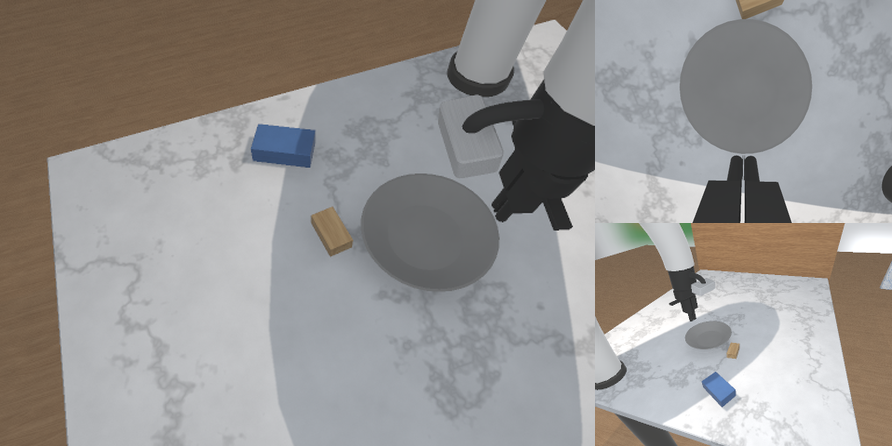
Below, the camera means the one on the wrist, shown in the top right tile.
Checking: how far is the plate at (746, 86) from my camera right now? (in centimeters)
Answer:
about 16.3 cm
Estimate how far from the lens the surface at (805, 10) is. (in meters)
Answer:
about 0.153 m
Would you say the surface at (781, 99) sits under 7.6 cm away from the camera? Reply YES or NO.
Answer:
NO
